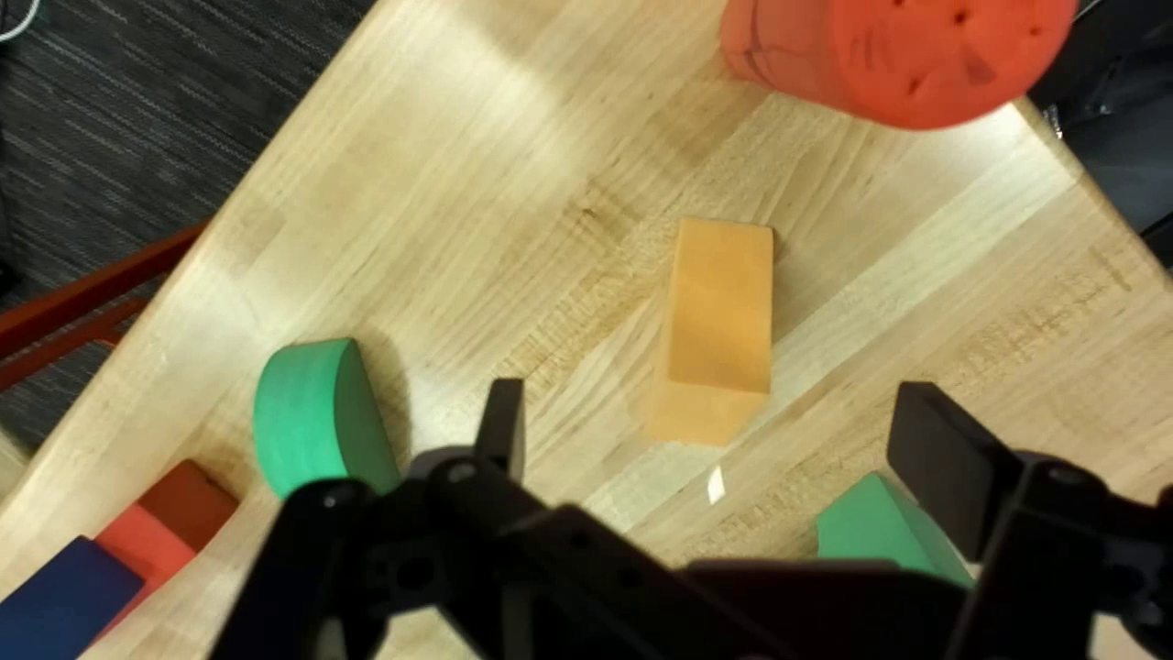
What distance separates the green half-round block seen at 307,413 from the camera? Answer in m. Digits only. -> 0.276
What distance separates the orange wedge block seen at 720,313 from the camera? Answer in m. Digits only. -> 0.253
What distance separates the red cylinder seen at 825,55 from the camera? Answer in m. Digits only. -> 0.113
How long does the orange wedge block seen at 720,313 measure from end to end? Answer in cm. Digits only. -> 9.6
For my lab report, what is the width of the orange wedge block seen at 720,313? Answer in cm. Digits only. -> 4.0
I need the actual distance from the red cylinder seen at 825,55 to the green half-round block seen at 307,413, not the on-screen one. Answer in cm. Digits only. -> 23.8
